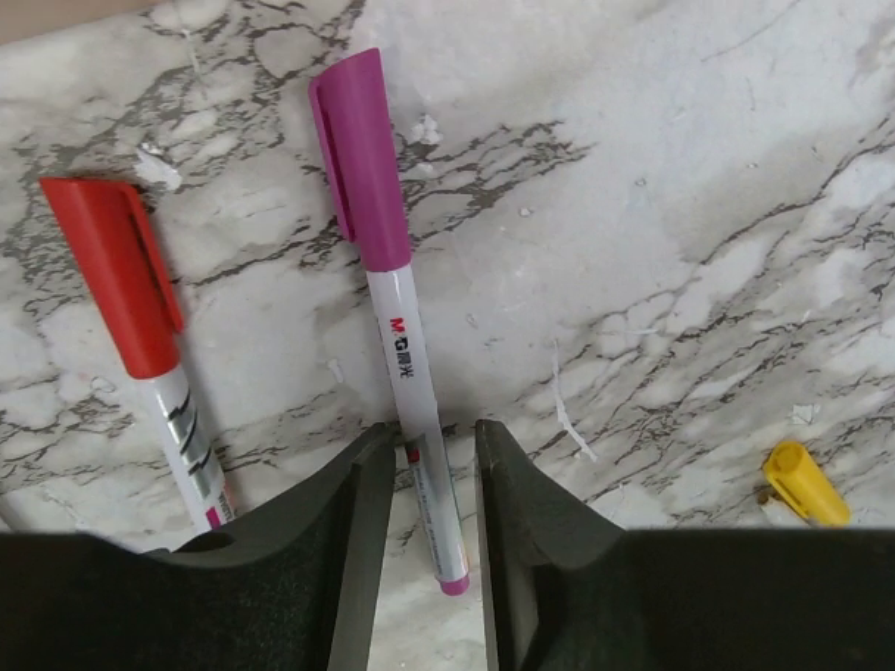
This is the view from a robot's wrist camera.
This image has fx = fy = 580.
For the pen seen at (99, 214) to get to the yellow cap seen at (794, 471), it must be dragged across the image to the right.
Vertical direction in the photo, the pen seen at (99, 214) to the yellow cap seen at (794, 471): down.
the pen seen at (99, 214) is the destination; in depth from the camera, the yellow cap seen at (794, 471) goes closer
